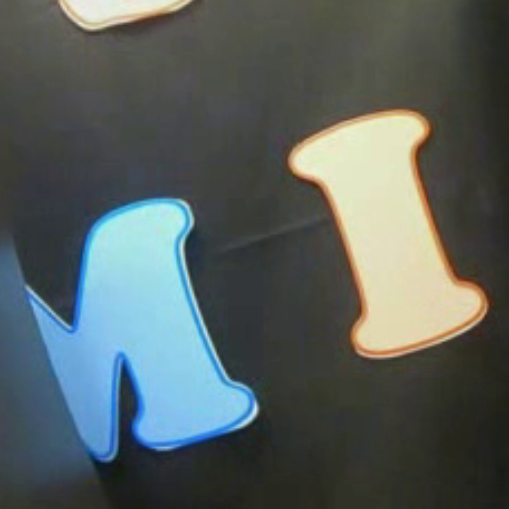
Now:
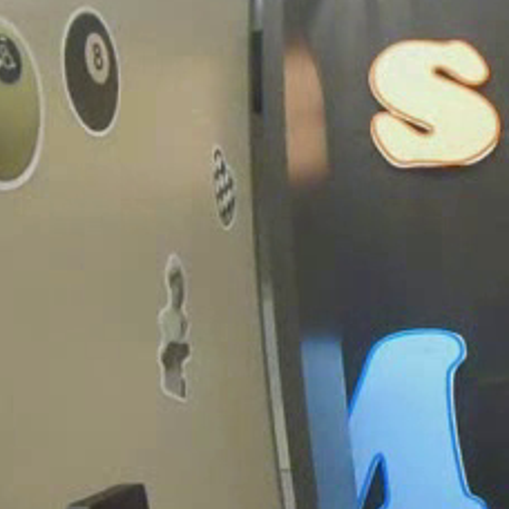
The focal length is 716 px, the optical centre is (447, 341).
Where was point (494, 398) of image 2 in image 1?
[238, 265]
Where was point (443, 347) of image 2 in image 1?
[166, 217]
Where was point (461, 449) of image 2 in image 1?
[208, 332]
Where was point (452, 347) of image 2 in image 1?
[176, 216]
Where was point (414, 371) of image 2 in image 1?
[138, 252]
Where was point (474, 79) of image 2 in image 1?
out of view
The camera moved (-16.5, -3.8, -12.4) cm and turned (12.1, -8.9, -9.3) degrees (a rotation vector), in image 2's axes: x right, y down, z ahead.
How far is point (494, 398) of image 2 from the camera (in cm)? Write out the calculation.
Match in image 1: (238, 265)
Lens distortion: too large to triangulate
Estimated depth ≈ 93.0 cm
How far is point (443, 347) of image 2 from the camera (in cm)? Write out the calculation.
Match in image 1: (166, 217)
Lens distortion: too large to triangulate
Estimated depth ≈ 91.0 cm
